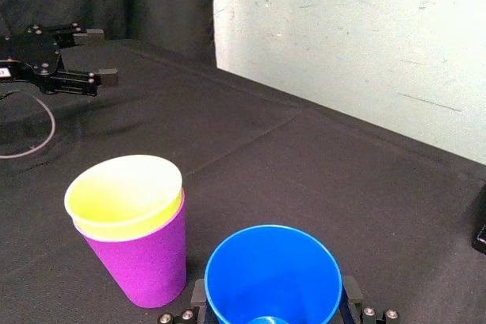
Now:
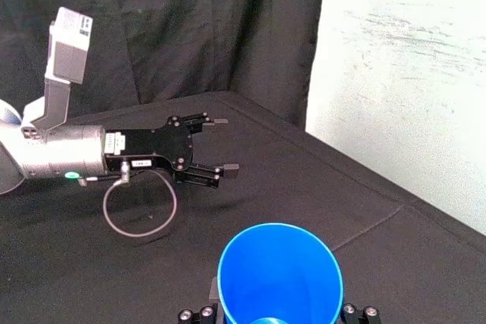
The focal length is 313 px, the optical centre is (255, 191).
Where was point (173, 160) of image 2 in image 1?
[34, 65]
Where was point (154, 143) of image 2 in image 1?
[9, 49]
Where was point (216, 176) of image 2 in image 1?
[91, 80]
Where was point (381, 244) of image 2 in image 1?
[280, 141]
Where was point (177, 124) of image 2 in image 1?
[39, 32]
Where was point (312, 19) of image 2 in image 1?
out of view
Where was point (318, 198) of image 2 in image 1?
[219, 113]
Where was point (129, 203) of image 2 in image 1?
[5, 139]
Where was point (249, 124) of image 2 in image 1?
[149, 63]
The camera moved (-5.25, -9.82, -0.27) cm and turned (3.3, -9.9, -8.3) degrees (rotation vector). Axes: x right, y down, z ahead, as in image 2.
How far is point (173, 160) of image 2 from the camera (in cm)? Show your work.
Match in image 1: (34, 65)
Lens distortion: small
Without the rotation = (34, 65) rotated by (-3.3, 9.9, 8.3) degrees = (127, 73)
Parallax in y = 73 − 160 = -87 px
Pixels from centre = 73 − 191 = -118 px
Depth = (focal length × move down − pixels from centre × move ahead) / parallax = (313 × (-9.82) − (-118) × (-0.27)) / (-87) = (-3073.66 − 31.86) / (-87) = -3105.52 / (-87) = 35.7 cm
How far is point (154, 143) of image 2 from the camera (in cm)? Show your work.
Match in image 1: (9, 49)
Lens distortion: small
Without the rotation = (9, 49) rotated by (-3.3, 9.9, 8.3) degrees = (109, 57)
Parallax in y = 57 − 143 = -86 px
Pixels from centre = 57 − 191 = -134 px
Depth = (focal length × move down − pixels from centre × move ahead) / parallax = (313 × (-9.82) − (-134) × (-0.27)) / (-86) = (-3073.66 − 36.18) / (-86) = -3109.84 / (-86) = 36.2 cm
